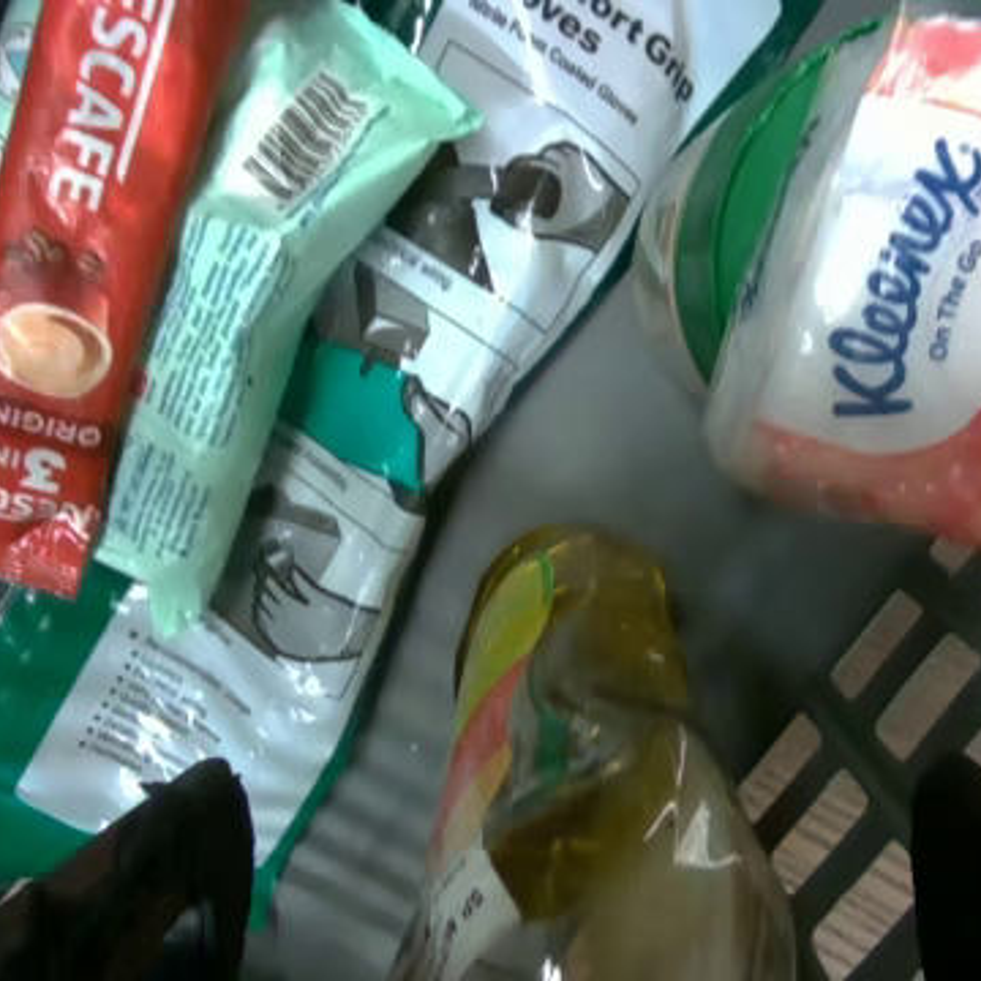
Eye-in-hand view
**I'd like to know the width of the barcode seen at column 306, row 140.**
0.5 inches

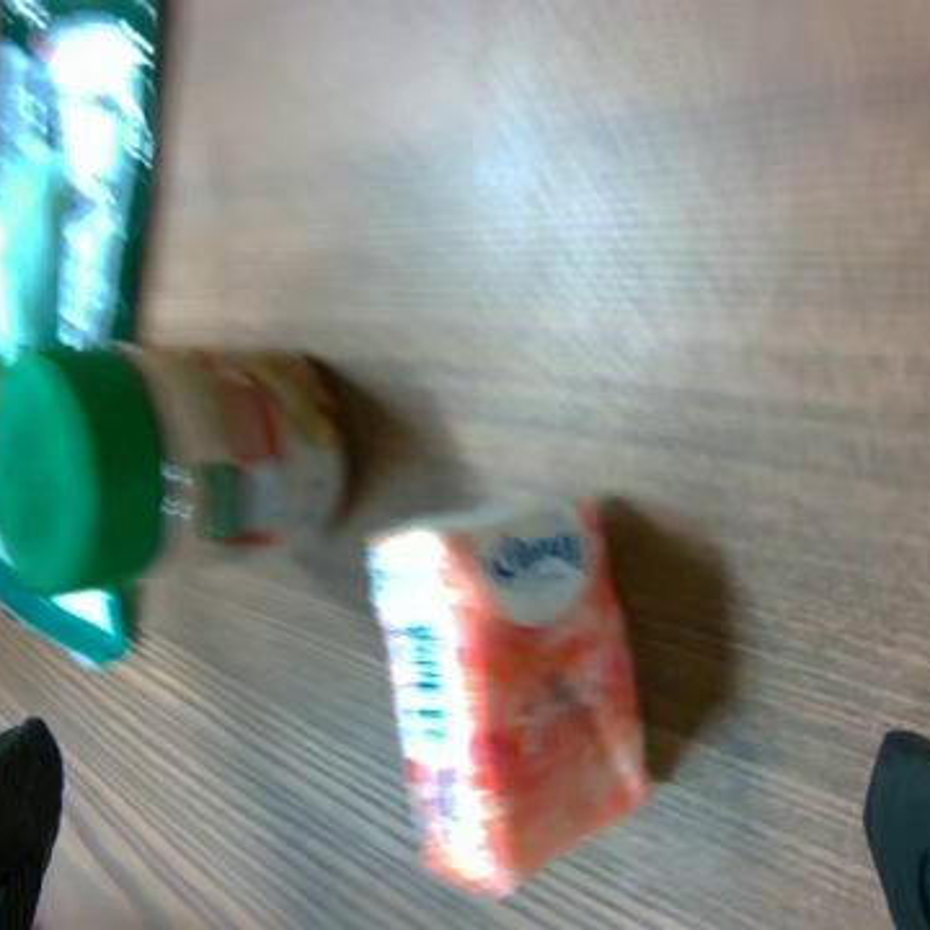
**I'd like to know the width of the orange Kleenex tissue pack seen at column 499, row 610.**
2.1 inches

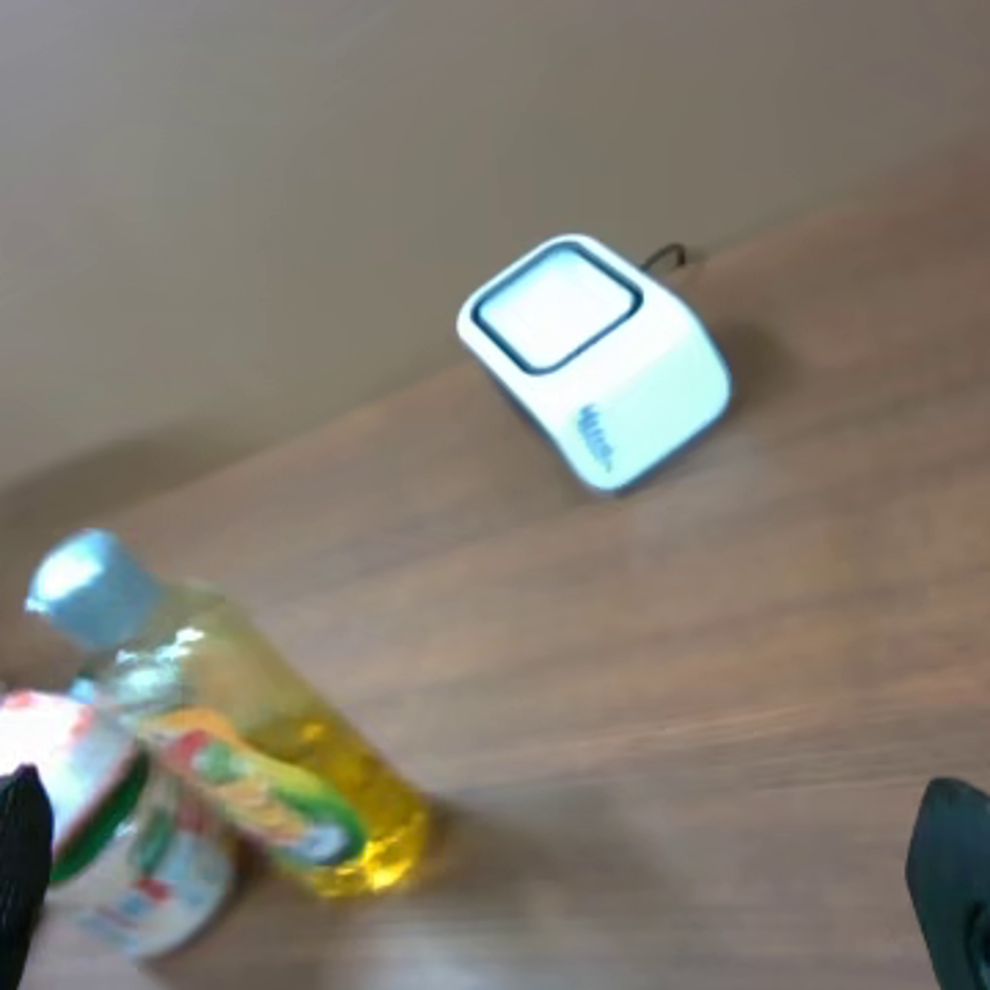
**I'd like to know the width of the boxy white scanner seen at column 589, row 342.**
3.5 inches

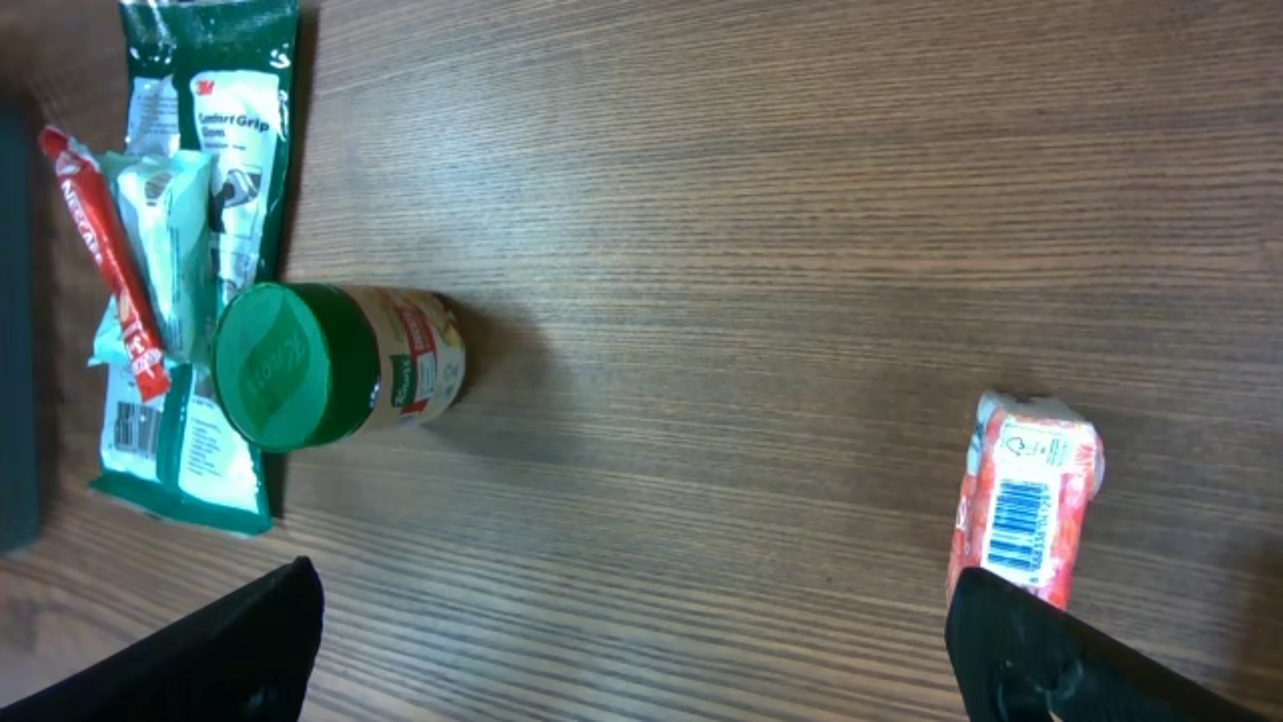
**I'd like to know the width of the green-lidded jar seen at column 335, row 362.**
2.3 inches

